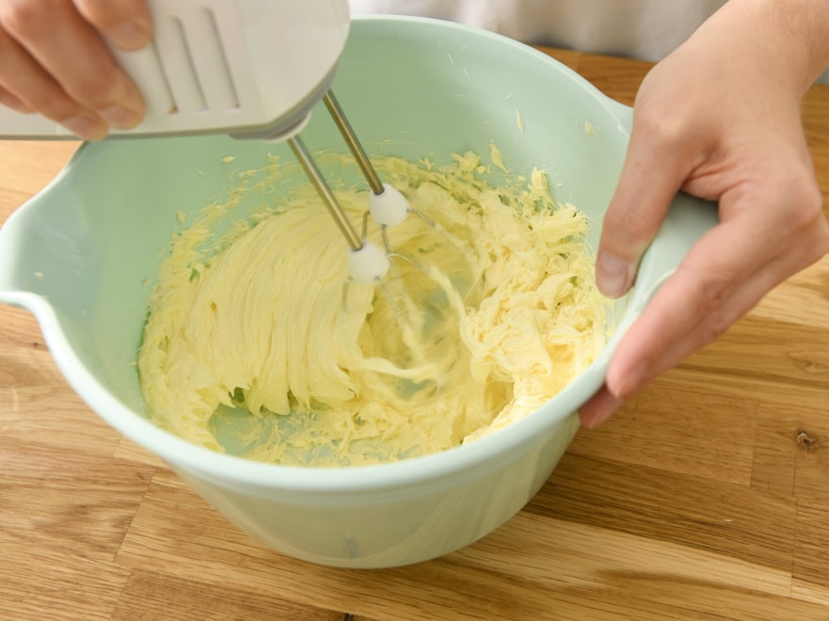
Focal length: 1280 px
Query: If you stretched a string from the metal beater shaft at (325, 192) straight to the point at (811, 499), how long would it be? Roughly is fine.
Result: approximately 26 cm
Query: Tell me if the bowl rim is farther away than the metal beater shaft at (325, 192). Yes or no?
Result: no
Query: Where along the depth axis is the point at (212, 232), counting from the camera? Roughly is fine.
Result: approximately 67 cm
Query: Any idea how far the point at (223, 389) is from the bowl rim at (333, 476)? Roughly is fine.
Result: approximately 19 cm
